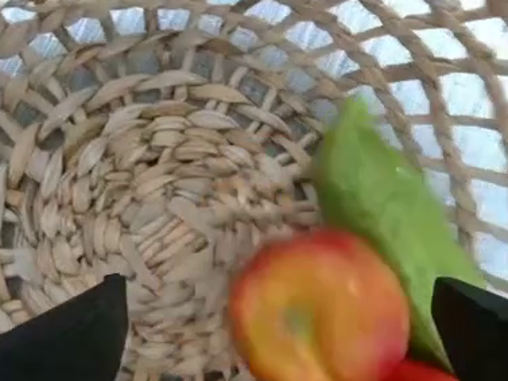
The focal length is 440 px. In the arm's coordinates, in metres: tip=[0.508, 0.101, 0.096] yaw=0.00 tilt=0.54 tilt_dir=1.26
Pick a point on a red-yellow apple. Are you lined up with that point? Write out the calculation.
Red-yellow apple: pixel (317, 315)
Spot straight below the gripper: (248, 289)
Gap right in the image ~ 0.024 m
Gap up in the image ~ -0.009 m
Image right, in the arm's axes = (cos(yaw), sin(yaw)) = (cos(0.00), sin(0.00)) = (1.000, 0.000)
Image up, in the arm's axes = (-sin(yaw), cos(yaw)) = (0.000, 1.000)
Move = gap right * image right + gap up * image up = 0.024 * (1.000, 0.000) + (-0.009) * (0.000, 1.000) = (0.024, -0.009) m
Goal = tip + move = (0.508, 0.101) + (0.024, -0.009) = (0.532, 0.092) m
Distance to move = sqrt(0.024**2 + (-0.009)**2) = 0.026 m
Lined up (within 0.02 m)? 0.026 >= 0.02, so no
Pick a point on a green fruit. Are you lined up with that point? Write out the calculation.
Green fruit: pixel (384, 203)
Spot straight below the gripper: (248, 289)
Gap right in the image ~ 0.058 m
Gap up in the image ~ 0.035 m
Image right, in the arm's axes = (cos(yaw), sin(yaw)) = (cos(0.00), sin(0.00)) = (1.000, 0.000)
Image up, in the arm's axes = (-sin(yaw), cos(yaw)) = (0.000, 1.000)
Move = gap right * image right + gap up * image up = 0.058 * (1.000, 0.000) + 0.035 * (0.000, 1.000) = (0.058, 0.035) m
Goal = tip + move = (0.508, 0.101) + (0.058, 0.035) = (0.566, 0.136) m
Distance to move = sqrt(0.058**2 + 0.035**2) = 0.068 m
Lined up (within 0.02 m)? 0.068 >= 0.02, so no
